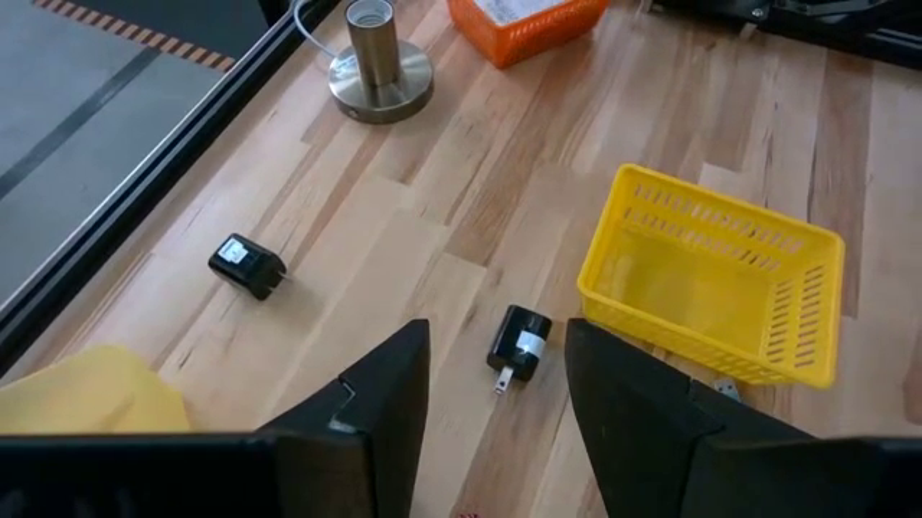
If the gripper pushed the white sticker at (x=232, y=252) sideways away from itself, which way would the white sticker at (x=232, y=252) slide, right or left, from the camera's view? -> Left
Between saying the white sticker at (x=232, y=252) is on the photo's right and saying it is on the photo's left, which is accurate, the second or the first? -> The second
